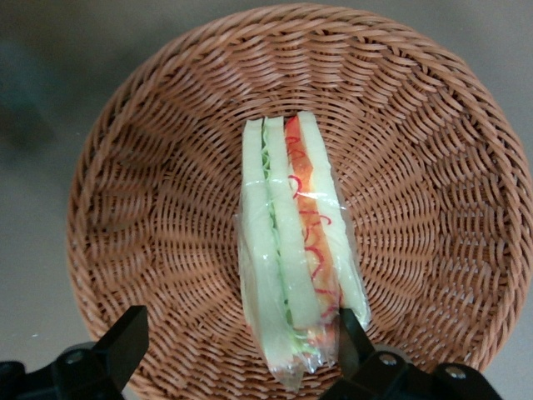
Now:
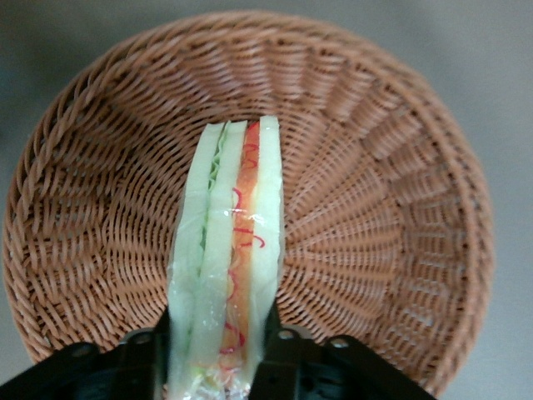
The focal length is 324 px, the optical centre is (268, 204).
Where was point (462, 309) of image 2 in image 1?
[505, 285]
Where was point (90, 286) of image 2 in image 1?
[141, 275]
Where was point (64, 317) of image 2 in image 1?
[121, 303]
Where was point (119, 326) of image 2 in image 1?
[168, 313]
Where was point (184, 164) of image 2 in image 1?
[228, 155]
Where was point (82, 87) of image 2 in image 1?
[139, 83]
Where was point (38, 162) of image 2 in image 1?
[99, 155]
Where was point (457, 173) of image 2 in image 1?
[499, 151]
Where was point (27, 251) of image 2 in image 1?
[88, 241]
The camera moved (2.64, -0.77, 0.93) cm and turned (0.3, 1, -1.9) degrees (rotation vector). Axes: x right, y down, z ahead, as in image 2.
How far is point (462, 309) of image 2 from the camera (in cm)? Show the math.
Match in image 1: (505, 285)
Lens distortion: small
Without the rotation = (505, 285) rotated by (-0.3, -1, 1.9) degrees = (494, 293)
Disparity in x = 494 - 462 = 32 px
Pixels from centre = 494 - 268 = 226 px
Depth = (focal length × move right - pixels from centre × move ahead) / disparity = (324 × 2.64 - 226 × 0.93) / 32 = (855.36 - 210.18) / 32 = 645.18 / 32 = 20.2 cm
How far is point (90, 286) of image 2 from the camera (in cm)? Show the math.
Match in image 1: (141, 275)
Lens distortion: small
Without the rotation = (141, 275) rotated by (-0.3, -1, 1.9) degrees = (132, 273)
Disparity in x = 132 - 90 = 42 px
Pixels from centre = 132 - 268 = -136 px
Depth = (focal length × move right - pixels from centre × move ahead) / disparity = (324 × 2.64 - (-136) × 0.93) / 42 = (855.36 - (-126.48)) / 42 = 981.84 / 42 = 23.4 cm
